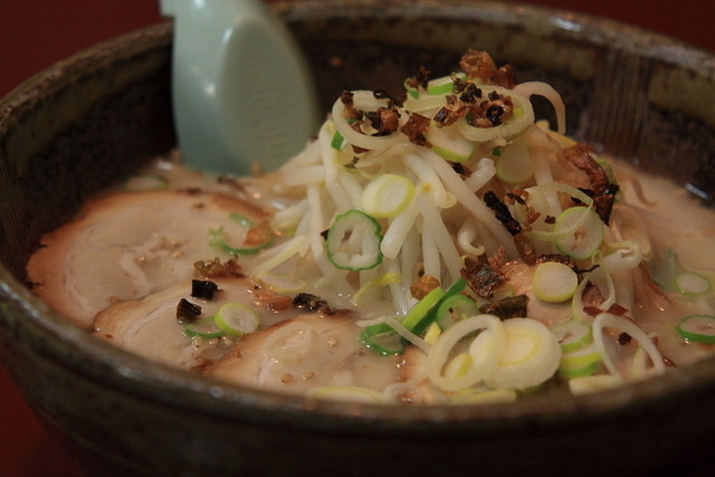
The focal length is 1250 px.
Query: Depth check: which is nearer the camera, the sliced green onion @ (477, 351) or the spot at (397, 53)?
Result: sliced green onion @ (477, 351)
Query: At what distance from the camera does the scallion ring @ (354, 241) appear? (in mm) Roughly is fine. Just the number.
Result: 341
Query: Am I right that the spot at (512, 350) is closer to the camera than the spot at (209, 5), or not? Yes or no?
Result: Yes
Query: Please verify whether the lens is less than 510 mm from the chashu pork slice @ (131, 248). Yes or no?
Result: Yes
